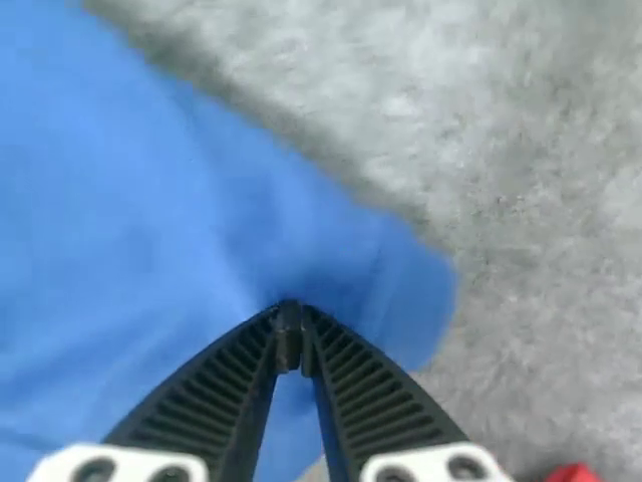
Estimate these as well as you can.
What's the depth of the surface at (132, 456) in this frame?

0.071 metres

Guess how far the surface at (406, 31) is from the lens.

0.129 metres

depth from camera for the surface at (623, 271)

0.159 metres

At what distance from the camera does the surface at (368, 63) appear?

0.129 metres

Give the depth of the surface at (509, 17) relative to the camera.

0.132 metres

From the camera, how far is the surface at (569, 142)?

0.144 metres

